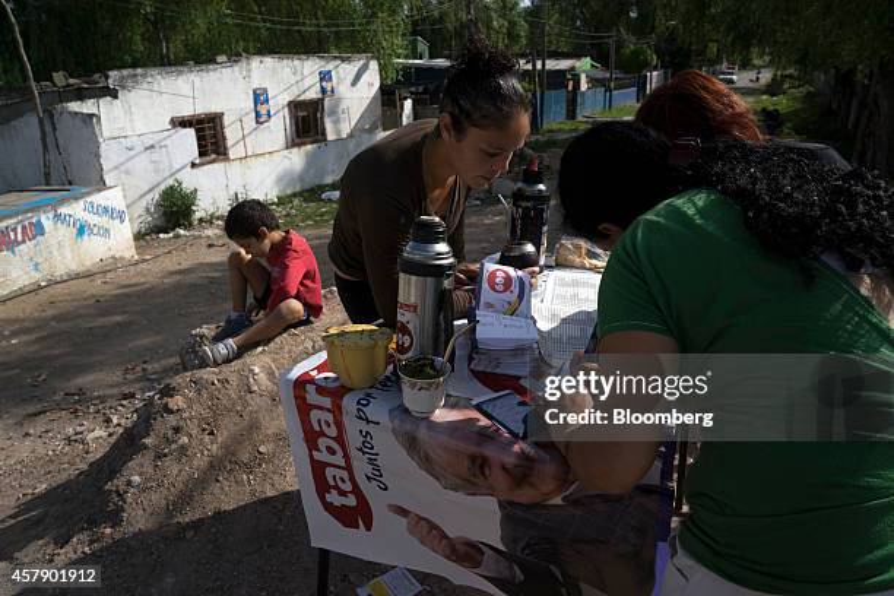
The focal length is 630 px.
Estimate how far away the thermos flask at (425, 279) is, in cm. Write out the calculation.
Endpoints: (429, 216), (422, 357)
True size ≈ 33.8 cm
Size in pixels = √((429 - 422)² + (357 - 216)²) = 141 px
Depth = focal length × true size / size in pixels = 630 × 33.8 / 141 = 151.0 cm
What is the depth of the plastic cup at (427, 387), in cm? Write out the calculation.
Endpoints: (423, 356), (423, 418)
True size ≈ 14.4 cm
Size in pixels = 418 - 356 = 62 px
Depth = focal length × true size / size in pixels = 630 × 14.4 / 62 = 146.3 cm
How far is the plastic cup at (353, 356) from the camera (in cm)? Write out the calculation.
Endpoints: (322, 338), (393, 338)
True size ≈ 18.1 cm
Size in pixels = 393 - 322 = 71 px
Depth = focal length × true size / size in pixels = 630 × 18.1 / 71 = 160.6 cm
